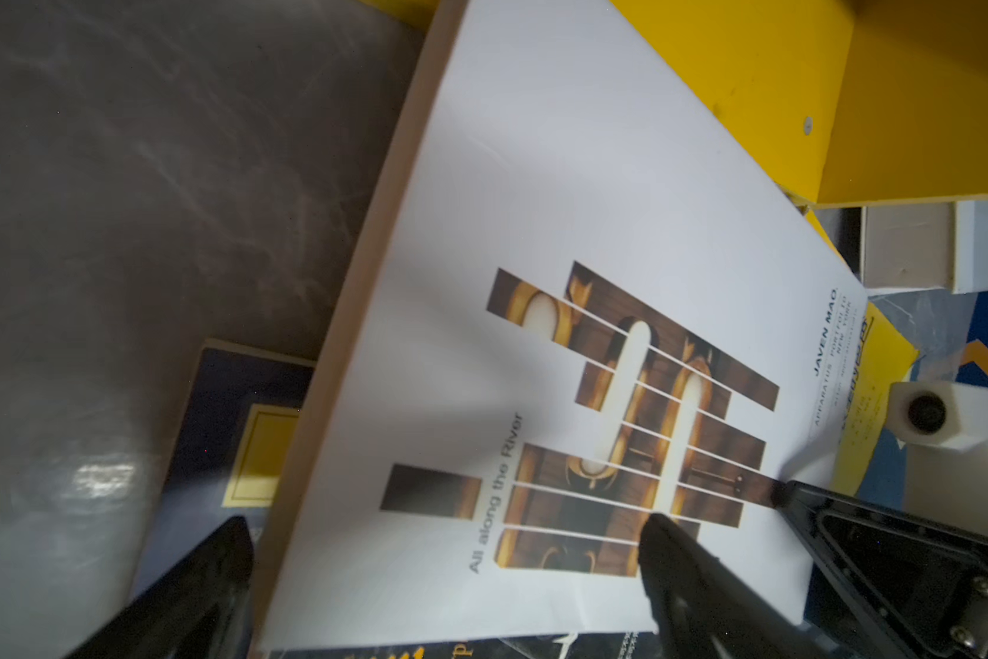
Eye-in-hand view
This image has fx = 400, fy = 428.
<question>which direction should the robot hand go, and how much, to face the white book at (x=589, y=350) straight on
Give it in cm.</question>
<answer>right: 4.3 / up: 2.6</answer>
<question>Estimate the distance from the camera to the white book. Give it in cm. Digits only.</question>
<answer>11.7</answer>
